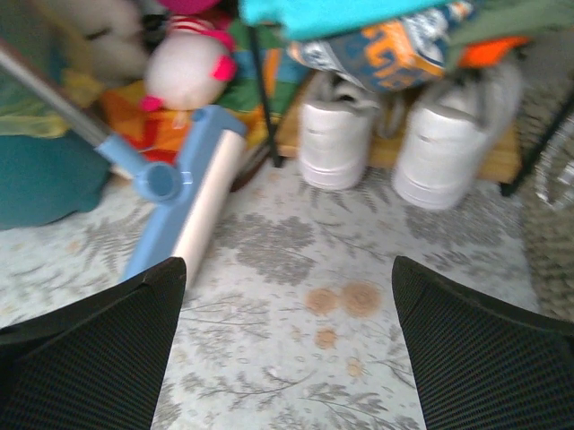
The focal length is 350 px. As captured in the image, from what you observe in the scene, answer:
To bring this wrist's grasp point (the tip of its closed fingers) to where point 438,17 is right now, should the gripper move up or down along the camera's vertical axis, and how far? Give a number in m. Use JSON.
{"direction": "up", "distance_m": 0.144}

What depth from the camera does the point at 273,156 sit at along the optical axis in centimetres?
44.9

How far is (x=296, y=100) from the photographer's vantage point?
46.6 cm

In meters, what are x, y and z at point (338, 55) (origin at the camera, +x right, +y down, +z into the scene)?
(0.036, -0.117, 0.246)

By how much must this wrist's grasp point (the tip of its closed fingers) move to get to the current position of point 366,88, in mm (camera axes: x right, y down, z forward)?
(61, -121, 122)

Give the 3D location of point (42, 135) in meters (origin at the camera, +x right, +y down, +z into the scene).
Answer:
(-0.244, -0.084, 0.342)

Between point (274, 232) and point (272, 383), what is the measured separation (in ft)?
0.542

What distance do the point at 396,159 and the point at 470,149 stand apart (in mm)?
108

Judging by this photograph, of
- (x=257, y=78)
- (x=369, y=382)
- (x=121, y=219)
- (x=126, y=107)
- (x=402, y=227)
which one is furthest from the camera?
(x=126, y=107)

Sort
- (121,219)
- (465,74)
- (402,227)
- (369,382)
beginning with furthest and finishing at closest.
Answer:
(121,219)
(402,227)
(369,382)
(465,74)

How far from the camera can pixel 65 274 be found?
1.355 ft

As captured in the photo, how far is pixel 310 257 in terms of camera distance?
392 millimetres

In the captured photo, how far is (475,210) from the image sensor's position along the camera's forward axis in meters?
0.405

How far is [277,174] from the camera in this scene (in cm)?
46.3

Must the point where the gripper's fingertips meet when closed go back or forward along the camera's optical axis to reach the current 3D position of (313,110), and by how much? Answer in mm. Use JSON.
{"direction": "forward", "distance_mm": 174}

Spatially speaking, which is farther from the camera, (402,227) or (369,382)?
(402,227)

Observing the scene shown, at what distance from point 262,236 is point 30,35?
30.2 cm

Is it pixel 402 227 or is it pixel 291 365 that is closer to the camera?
pixel 291 365

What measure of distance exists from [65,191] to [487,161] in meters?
0.497

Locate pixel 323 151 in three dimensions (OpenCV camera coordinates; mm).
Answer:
(35, -68, 349)

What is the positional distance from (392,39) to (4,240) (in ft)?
1.700

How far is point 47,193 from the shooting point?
0.398m

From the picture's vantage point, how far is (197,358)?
34.0 cm

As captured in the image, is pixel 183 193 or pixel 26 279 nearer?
pixel 183 193

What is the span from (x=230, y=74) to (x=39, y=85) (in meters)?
0.243

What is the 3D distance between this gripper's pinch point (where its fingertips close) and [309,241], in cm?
25.5

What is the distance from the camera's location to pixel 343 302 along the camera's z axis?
36.0 centimetres
